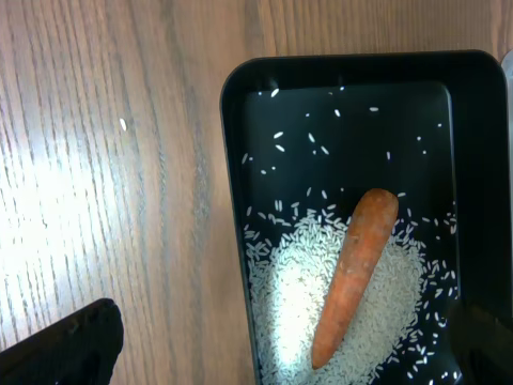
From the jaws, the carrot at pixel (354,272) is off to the right as seen in the photo.
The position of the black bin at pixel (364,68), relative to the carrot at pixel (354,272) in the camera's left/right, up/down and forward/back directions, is 0.005 metres right, 0.130 metres up and 0.007 metres back.
